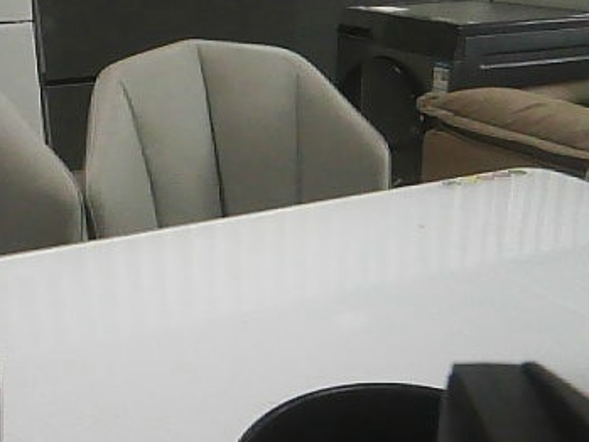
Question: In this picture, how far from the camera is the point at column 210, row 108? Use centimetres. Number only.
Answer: 129.2

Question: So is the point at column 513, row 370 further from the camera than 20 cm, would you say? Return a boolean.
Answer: false

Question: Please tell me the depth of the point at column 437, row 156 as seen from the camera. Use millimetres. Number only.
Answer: 2034

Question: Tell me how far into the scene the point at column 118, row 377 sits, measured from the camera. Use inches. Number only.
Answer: 25.3

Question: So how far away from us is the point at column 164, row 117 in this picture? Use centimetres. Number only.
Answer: 123.6

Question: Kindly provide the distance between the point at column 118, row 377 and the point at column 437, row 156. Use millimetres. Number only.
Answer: 1500

